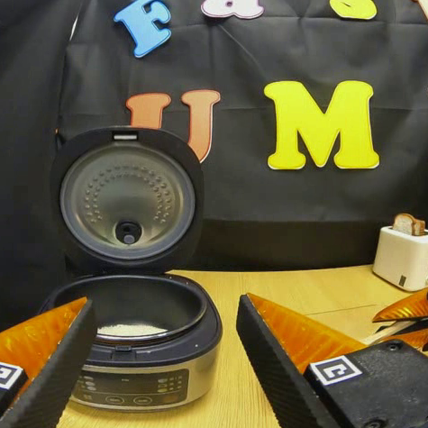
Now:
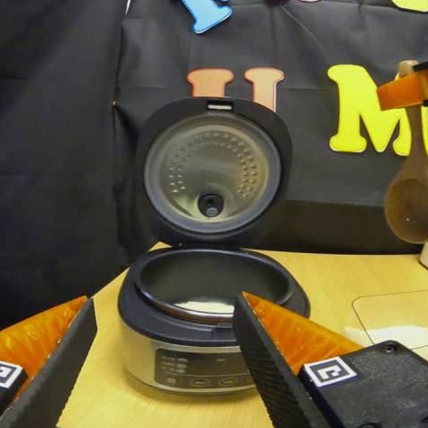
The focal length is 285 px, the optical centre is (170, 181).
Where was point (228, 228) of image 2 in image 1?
[148, 254]
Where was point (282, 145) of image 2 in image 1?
[193, 171]
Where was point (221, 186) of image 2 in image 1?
[136, 214]
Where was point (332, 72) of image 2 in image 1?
[269, 90]
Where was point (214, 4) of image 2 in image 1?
[154, 27]
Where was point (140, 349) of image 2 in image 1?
hidden
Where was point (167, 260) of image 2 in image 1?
[87, 287]
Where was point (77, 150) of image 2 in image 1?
[20, 178]
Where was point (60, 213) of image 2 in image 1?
[7, 240]
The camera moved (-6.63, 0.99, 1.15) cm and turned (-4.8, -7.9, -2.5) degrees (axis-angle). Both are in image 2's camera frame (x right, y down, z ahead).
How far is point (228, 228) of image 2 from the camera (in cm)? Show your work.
Same point in image 1: (148, 254)
Lens distortion: too large to triangulate
Depth by eye ≈ 40.8 cm
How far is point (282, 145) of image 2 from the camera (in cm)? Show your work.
Same point in image 1: (193, 171)
Lens distortion: too large to triangulate
Depth by eye ≈ 35.3 cm
